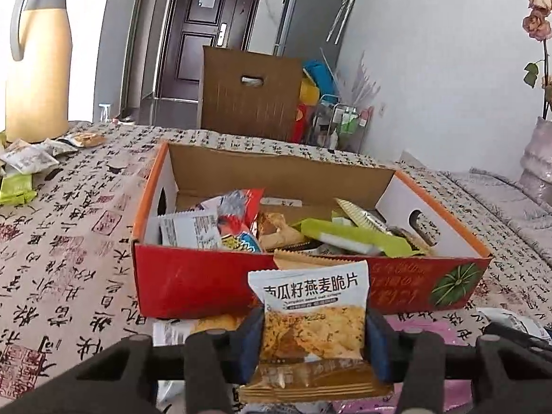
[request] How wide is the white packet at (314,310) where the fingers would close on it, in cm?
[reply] I'd say 3.8 cm.
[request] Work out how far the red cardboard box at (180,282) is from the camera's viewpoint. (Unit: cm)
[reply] Estimated at 23.9 cm.
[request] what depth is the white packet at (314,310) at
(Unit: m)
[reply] Somewhere near 0.130 m.
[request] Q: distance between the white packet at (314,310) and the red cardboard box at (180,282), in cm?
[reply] About 14.6 cm, straight-line.
